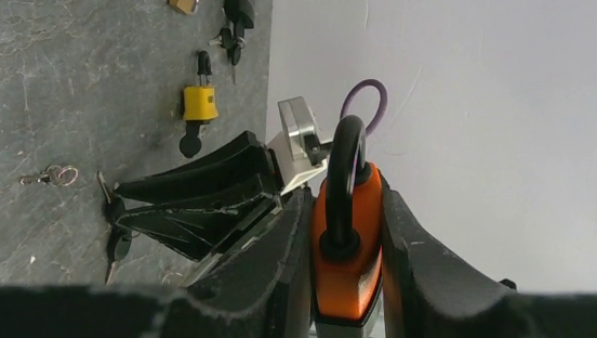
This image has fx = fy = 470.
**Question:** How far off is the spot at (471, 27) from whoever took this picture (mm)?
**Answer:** 797 mm

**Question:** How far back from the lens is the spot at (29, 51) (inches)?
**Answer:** 12.1 in

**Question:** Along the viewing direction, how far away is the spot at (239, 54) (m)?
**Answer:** 0.650 m

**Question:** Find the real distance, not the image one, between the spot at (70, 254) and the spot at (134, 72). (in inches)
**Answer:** 6.2 in

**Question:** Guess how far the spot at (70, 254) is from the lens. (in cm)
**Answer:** 37.4 cm

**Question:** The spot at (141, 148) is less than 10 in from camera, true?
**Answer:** no

